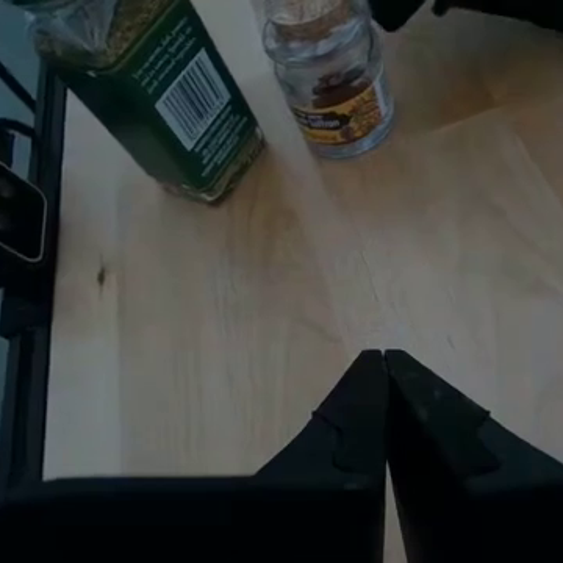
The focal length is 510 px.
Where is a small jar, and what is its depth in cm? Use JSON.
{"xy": [319, 33], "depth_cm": 17.0}
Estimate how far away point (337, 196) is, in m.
0.203
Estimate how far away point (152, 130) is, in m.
0.188
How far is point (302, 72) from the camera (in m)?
0.178
